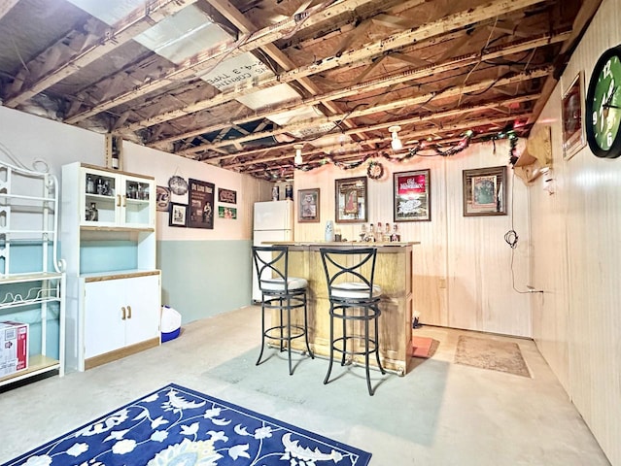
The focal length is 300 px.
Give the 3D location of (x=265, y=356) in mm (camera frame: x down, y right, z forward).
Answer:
(1303, -471, 3138)

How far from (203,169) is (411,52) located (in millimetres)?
3588

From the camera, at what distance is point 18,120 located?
2.86 meters

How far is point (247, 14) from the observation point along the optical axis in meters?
1.94

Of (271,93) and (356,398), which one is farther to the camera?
(271,93)

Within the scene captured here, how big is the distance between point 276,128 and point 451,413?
331 cm

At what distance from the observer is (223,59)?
2119mm

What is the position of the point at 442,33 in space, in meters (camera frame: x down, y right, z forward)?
(-1.39, 0.92, 2.07)

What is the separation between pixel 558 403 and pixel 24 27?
4764 mm

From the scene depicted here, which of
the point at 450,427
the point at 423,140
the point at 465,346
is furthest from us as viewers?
the point at 423,140

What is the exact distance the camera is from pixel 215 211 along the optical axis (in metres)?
5.06

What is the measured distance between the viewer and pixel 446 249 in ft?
13.9

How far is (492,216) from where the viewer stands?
3977 millimetres

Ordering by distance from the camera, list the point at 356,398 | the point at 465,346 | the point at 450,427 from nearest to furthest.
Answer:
the point at 450,427
the point at 356,398
the point at 465,346

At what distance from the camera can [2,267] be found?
2.72 metres

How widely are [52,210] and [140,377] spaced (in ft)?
6.34

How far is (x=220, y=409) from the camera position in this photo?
7.05 feet

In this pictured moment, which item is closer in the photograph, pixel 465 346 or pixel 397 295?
pixel 397 295

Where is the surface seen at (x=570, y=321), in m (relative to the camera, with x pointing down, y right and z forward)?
(0.67, 1.95, 2.24)

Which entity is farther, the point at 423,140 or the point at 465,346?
the point at 423,140

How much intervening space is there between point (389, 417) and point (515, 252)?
293 centimetres

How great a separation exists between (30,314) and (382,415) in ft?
11.0

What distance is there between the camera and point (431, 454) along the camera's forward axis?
5.61 feet
